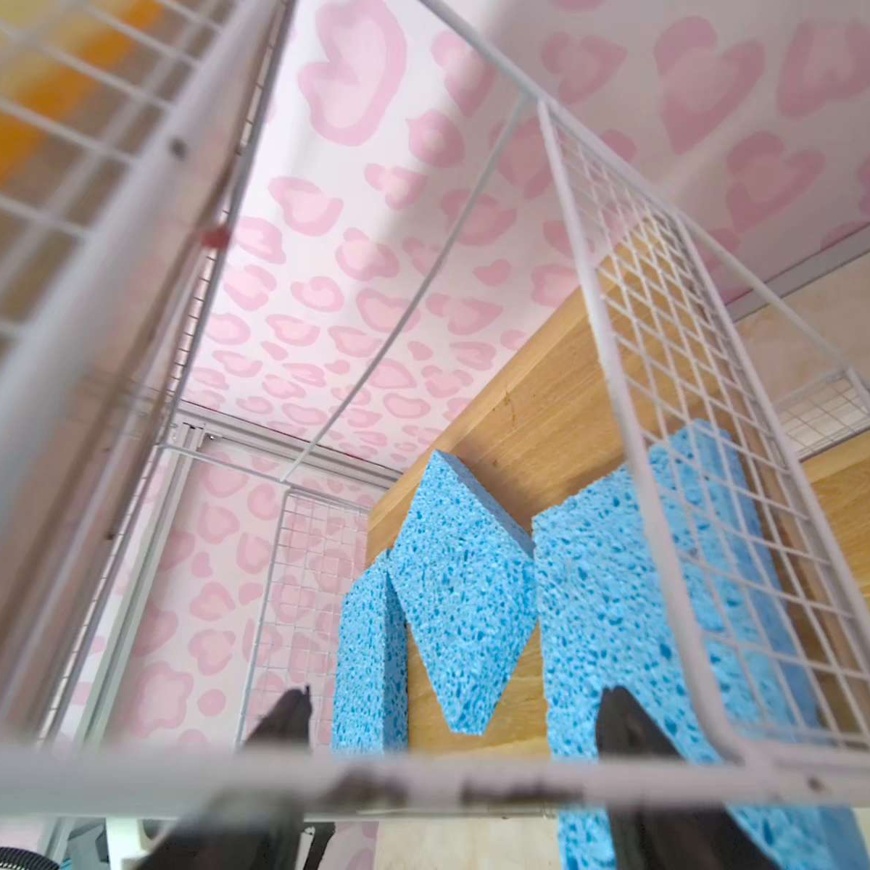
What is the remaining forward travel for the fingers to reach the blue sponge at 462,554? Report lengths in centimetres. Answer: around 12.5 centimetres
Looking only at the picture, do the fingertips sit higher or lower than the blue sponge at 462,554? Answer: lower
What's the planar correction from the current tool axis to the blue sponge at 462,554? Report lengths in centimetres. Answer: 0.5 centimetres right; 6.5 centimetres down
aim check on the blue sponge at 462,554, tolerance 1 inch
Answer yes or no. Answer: no
